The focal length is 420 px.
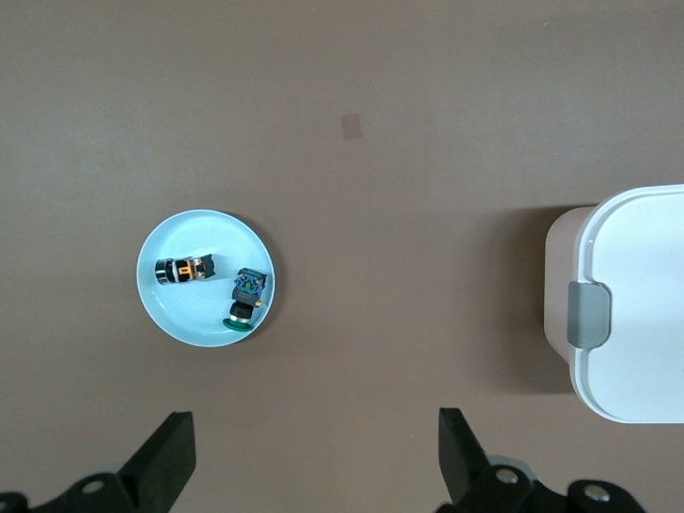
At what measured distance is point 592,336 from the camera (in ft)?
1.300

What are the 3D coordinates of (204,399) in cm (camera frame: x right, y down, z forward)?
(-20.1, 19.8, 59.1)

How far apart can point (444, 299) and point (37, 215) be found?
0.564 m

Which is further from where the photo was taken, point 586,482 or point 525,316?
point 525,316

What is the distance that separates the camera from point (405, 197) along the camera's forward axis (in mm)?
537

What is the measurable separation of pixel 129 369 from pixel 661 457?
29.95 inches

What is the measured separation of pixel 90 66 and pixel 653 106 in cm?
71.2

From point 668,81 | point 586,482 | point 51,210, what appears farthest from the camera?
point 51,210

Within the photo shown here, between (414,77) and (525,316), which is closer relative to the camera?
(414,77)

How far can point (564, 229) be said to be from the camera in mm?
456

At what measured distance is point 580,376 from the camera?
40.9 cm

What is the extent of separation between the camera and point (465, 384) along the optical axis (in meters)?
0.572

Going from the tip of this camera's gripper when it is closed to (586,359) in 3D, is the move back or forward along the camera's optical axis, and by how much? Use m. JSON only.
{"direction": "forward", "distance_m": 0.237}

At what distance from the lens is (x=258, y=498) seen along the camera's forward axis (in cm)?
61.1

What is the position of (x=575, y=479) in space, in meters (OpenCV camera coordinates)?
(0.328, 0.311, 0.585)

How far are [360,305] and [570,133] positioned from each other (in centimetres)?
34.5

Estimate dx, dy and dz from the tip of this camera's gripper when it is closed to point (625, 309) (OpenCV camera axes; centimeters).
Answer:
(27.8, -1.6, 22.8)

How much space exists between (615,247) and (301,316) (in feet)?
1.220

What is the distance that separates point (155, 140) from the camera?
0.539 meters

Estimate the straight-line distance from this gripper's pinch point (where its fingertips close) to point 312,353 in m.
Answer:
0.416

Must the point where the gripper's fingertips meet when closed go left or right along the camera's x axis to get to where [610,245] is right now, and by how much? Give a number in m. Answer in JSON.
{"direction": "right", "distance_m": 0.259}

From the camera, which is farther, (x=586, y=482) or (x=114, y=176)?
(x=114, y=176)

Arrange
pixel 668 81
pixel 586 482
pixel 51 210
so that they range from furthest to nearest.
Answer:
1. pixel 51 210
2. pixel 668 81
3. pixel 586 482

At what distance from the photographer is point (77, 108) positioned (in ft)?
1.760

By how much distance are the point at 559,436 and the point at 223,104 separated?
0.642m

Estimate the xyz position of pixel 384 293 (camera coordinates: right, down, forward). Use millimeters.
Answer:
(52, 43, 557)

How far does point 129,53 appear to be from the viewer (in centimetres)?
52.3
